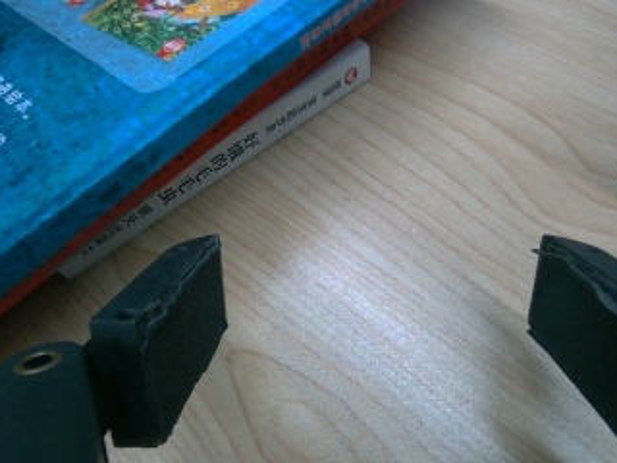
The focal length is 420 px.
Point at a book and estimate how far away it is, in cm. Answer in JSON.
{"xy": [344, 72], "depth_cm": 15.4}
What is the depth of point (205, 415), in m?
0.11
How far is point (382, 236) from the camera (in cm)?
13.0
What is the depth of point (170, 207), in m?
0.14
